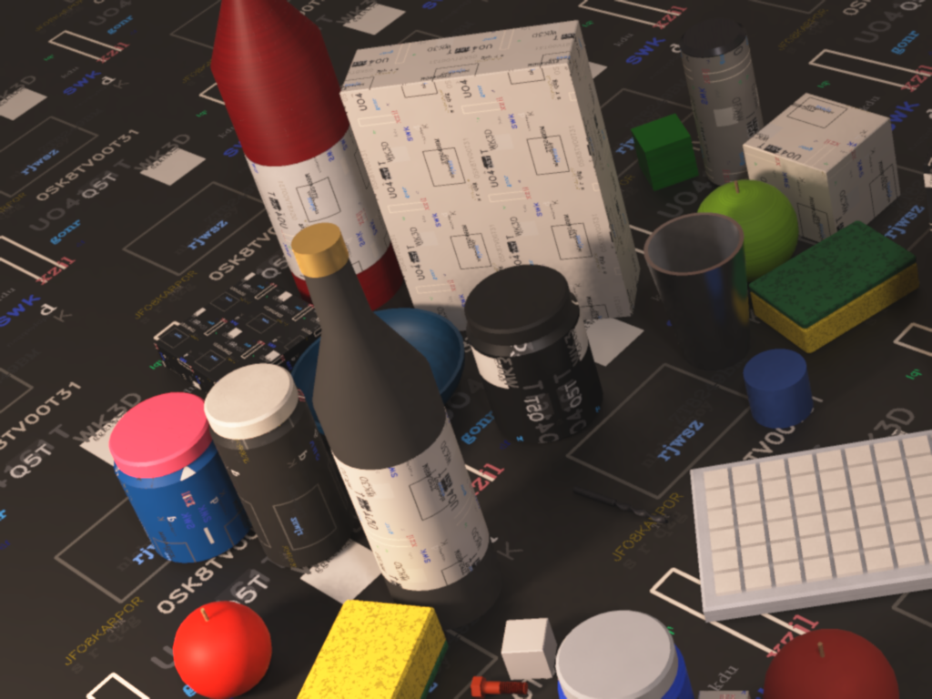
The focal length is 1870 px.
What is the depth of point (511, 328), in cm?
128.6
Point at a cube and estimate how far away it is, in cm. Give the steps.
Pixel: (664, 152)
Edge pixels: (654, 121), (676, 182)
Size in pixels = sqrt((676 - 654)**2 + (182 - 121)**2) = 65 px
True size ~ 5.4 cm
Distance from the camera = focal length * true size / size in pixels = 1870 * 5.4 / 65 = 155.4 cm
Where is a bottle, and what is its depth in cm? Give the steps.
Pixel: (395, 446)
Edge pixels: (330, 446), (444, 404)
Size in pixels = sqrt((444 - 330)**2 + (446 - 404)**2) = 121 px
True size ~ 7.5 cm
Distance from the camera = focal length * true size / size in pixels = 1870 * 7.5 / 121 = 115.9 cm
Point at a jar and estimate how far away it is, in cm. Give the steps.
Pixel: (532, 353)
Edge pixels: (505, 269), (562, 438)
Size in pixels = sqrt((562 - 505)**2 + (438 - 269)**2) = 178 px
True size ~ 12.8 cm
Distance from the camera = focal length * true size / size in pixels = 1870 * 12.8 / 178 = 134.5 cm
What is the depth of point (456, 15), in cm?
187.3
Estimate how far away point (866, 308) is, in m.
1.359
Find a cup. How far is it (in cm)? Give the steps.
Pixel: (704, 295)
Edge pixels: (692, 213), (702, 369)
Size in pixels = sqrt((702 - 692)**2 + (369 - 213)**2) = 156 px
True size ~ 11.4 cm
Distance from the camera = focal length * true size / size in pixels = 1870 * 11.4 / 156 = 136.7 cm
